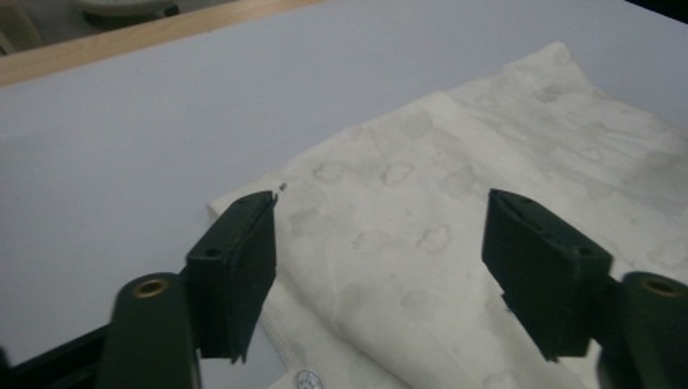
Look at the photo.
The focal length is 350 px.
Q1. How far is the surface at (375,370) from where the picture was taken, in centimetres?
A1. roughly 14.4 centimetres

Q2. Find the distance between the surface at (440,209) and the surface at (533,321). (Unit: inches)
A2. roughly 4.5 inches

